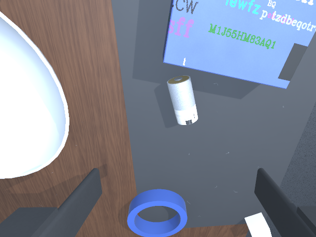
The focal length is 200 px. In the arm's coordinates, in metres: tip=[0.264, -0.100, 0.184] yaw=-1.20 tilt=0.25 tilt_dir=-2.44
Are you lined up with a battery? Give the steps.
Battery: pixel (183, 99)
Where the gripper would land: (169, 93)
Gap right in the picture ≈ 0.014 m
Gap up in the picture ≈ 0.002 m
Picture right, in the arm's axes = (cos(yaw), sin(yaw)) = (cos(-1.20), sin(-1.20)) = (0.362, -0.932)
Picture up, in the arm's axes = (-sin(yaw), cos(yaw)) = (0.932, 0.362)
Move = gap right · picture right + gap up · picture up = 0.014 · (0.362, -0.932) + 0.002 · (0.932, 0.362) = (0.007, -0.012) m
Target = tip + move = (0.264, -0.100) + (0.007, -0.012) = (0.271, -0.112) m
Distance to move = √(0.007² + (-0.012)²) = 0.014 m
Lined up (within 0.02 m)? 0.014 < 0.02, so yes
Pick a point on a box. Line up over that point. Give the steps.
Box: pixel (242, 36)
Where the gripper would land: (169, 93)
Gap right in the picture ≈ 0.064 m
Gap up in the picture ≈ 0.063 m
Picture right, in the arm's axes = (cos(yaw), sin(yaw)) = (cos(-1.20), sin(-1.20)) = (0.362, -0.932)
Picture up, in the arm's axes = (-sin(yaw), cos(yaw)) = (0.932, 0.362)
Move = gap right · picture right + gap up · picture up = 0.064 · (0.362, -0.932) + 0.063 · (0.932, 0.362) = (0.082, -0.037) m
Target = tip + move = (0.264, -0.100) + (0.082, -0.037) = (0.346, -0.137) m
Distance to move = √(0.082² + (-0.037)²) = 0.090 m
Lined up before the move (within 0.02 m)? 0.090 ≥ 0.02, so no
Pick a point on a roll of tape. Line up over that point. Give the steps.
Roll of tape: pixel (158, 226)
Where the gripper would land: (169, 93)
Gap right in the picture ≈ -0.028 m
Gap up in the picture ≈ -0.245 m
Picture right, in the arm's axes = (cos(yaw), sin(yaw)) = (cos(-1.20), sin(-1.20)) = (0.362, -0.932)
Picture up, in the arm's axes = (-sin(yaw), cos(yaw)) = (0.932, 0.362)
Move = gap right · picture right + gap up · picture up = -0.028 · (0.362, -0.932) + (-0.245) · (0.932, 0.362) = (-0.238, -0.063) m
Target = tip + move = (0.264, -0.100) + (-0.238, -0.063) = (0.026, -0.163) m
Distance to move = √((-0.238)² + (-0.063)²) = 0.246 m
Lined up before the move (within 0.02 m)? 0.246 ≥ 0.02, so no
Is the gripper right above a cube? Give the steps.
Cube: pixel (258, 228)
Where the gripper would land: (169, 93)
Gap right in the picture ≈ 0.155 m
Gap up in the picture ≈ -0.248 m
Picture right, in the arm's axes = (cos(yaw), sin(yaw)) = (cos(-1.20), sin(-1.20)) = (0.362, -0.932)
Picture up, in the arm's axes = (-sin(yaw), cos(yaw)) = (0.932, 0.362)
Move = gap right · picture right + gap up · picture up = 0.155 · (0.362, -0.932) + (-0.248) · (0.932, 0.362) = (-0.175, -0.234) m
Target = tip + move = (0.264, -0.100) + (-0.175, -0.234) = (0.089, -0.334) m
Distance to move = √((-0.175)² + (-0.234)²) = 0.292 m
Lined up (within 0.02 m)? 0.292 ≥ 0.02, so no
